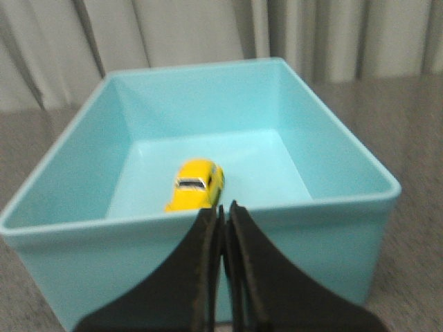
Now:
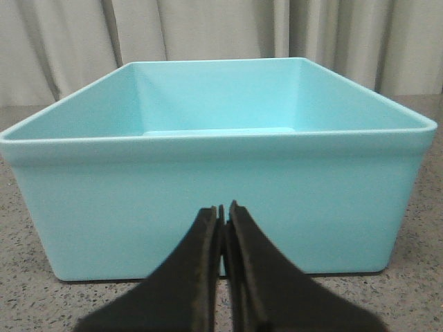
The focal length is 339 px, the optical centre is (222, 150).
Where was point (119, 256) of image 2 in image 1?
hidden
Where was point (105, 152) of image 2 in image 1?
[98, 231]
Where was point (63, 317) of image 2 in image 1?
out of view
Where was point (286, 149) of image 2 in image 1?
[264, 217]
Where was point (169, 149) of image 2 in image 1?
[156, 224]
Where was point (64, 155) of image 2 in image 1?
[60, 237]
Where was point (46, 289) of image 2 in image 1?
out of view
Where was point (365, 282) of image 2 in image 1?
hidden
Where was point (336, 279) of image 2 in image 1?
hidden
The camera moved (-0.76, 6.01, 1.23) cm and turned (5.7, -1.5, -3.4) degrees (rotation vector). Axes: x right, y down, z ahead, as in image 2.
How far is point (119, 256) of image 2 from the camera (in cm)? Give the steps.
Same point in image 1: hidden, so can't triangulate
Depth ≈ 21.2 cm
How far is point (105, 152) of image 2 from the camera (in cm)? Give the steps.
Same point in image 1: (98, 231)
Lens distortion: small
Without the rotation = (98, 231) rotated by (-5.7, 1.5, 3.4) degrees = (99, 259)
Disparity in y = 259 - 152 = 107 px
Pixels from centre = 259 - 150 = 109 px
Depth = (focal length * move down - pixels from centre * move ahead) / disparity = (339 * 6.01 - 109 * 1.23) / 107 = (2037.39 - 134.07) / 107 = 1903.32 / 107 = 17.8 cm
